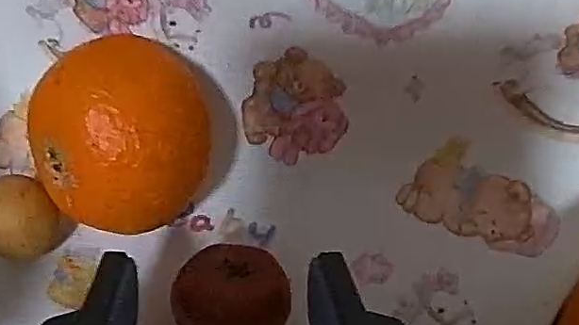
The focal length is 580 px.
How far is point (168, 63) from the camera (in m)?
0.142
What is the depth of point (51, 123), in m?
0.137
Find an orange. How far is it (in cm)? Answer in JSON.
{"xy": [120, 131], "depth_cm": 13.2}
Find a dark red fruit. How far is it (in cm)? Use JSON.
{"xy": [231, 300], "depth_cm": 12.3}
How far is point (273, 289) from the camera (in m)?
0.126
